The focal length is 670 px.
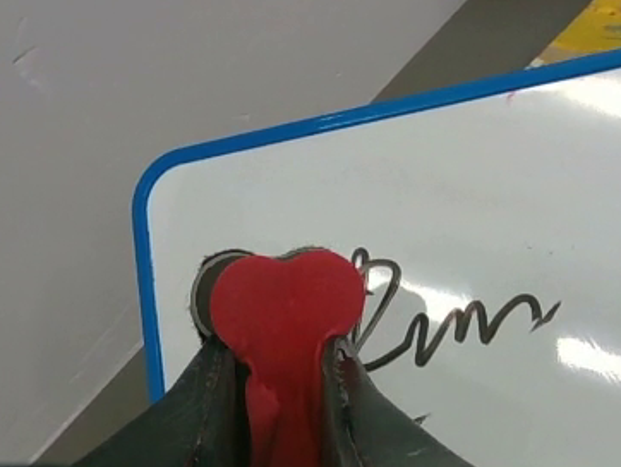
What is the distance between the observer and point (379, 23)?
1.681 feet

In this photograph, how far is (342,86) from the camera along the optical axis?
0.49 m

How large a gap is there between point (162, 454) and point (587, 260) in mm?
143

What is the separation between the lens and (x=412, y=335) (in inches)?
7.67

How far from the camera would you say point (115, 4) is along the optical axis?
34.0 cm

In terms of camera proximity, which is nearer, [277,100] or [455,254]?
[455,254]

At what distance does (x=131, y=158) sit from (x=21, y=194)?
0.217 feet

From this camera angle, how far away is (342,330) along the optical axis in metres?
0.13

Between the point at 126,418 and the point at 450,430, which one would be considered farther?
the point at 126,418

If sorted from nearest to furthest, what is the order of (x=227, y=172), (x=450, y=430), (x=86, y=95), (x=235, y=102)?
(x=450, y=430)
(x=227, y=172)
(x=86, y=95)
(x=235, y=102)

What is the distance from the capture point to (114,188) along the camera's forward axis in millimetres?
362

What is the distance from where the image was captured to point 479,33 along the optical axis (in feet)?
1.79

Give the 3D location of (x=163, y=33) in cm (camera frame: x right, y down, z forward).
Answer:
(-8.0, -10.9, 36.6)

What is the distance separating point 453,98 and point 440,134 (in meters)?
0.01

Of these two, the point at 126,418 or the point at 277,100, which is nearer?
the point at 126,418

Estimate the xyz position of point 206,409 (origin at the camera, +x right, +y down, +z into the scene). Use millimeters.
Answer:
(-16, 26, 99)

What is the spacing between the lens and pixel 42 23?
1.023 ft

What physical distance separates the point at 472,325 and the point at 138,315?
25.1 centimetres

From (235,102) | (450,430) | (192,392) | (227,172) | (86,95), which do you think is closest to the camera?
(192,392)

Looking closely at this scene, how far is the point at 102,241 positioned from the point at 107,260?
0.038ft

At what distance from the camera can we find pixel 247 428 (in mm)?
124

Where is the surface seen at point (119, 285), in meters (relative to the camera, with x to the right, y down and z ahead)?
(-0.110, 0.030, 0.377)

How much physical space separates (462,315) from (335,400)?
0.10m
